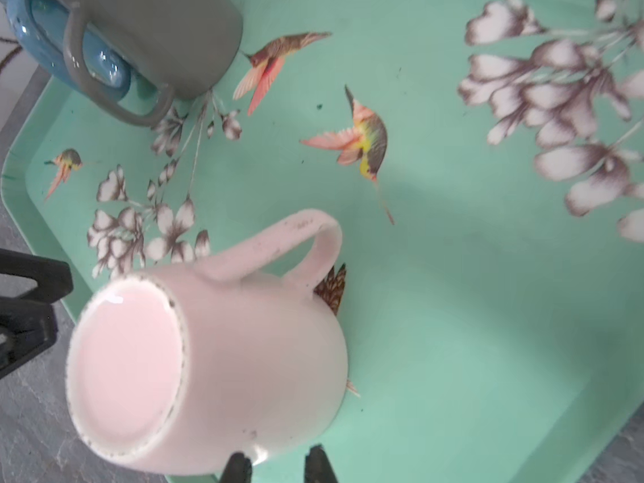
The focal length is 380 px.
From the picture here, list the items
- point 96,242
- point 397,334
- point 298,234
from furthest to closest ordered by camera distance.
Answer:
point 96,242
point 397,334
point 298,234

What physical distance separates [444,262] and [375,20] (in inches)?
5.52

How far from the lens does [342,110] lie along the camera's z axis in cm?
22.7

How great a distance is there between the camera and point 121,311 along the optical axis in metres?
0.115

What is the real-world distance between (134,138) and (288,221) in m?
0.207

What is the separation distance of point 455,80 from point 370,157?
0.175 feet

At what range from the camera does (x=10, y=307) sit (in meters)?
0.126

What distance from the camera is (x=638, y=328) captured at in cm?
15.7

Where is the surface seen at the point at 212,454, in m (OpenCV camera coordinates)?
(-0.035, 0.064, 0.118)

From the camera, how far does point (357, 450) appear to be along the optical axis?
17.9 centimetres

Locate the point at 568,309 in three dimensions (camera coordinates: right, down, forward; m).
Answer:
(0.096, 0.026, 0.167)

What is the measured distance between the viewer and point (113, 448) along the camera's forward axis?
10.6cm

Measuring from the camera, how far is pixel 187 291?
11.4 cm

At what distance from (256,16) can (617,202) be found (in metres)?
0.235

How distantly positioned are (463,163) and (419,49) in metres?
0.069

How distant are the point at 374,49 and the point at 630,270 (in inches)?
6.22

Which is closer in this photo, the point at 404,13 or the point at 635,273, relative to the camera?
the point at 635,273

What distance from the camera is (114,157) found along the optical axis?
0.295 m

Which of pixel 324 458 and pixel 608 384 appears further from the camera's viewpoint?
pixel 608 384

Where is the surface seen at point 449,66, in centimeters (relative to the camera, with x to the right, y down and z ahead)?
(6.4, -8.4, 21.1)

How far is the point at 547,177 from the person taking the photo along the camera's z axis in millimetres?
182

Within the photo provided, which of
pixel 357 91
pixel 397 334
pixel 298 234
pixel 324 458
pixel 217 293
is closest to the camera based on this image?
pixel 324 458

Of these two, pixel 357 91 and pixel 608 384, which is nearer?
pixel 608 384
